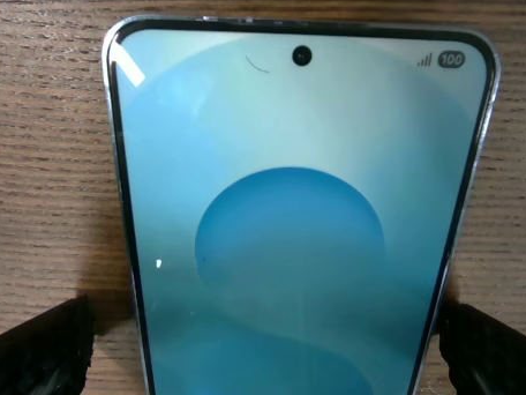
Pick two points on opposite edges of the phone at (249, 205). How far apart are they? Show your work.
Actual span ≈ 7.6 cm
Opposite edges: (122, 205), (464, 205)
Span in pixels = 464 − 122 = 342 px
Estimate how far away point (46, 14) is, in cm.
7.4
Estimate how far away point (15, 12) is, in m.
0.074
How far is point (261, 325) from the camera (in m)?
0.092
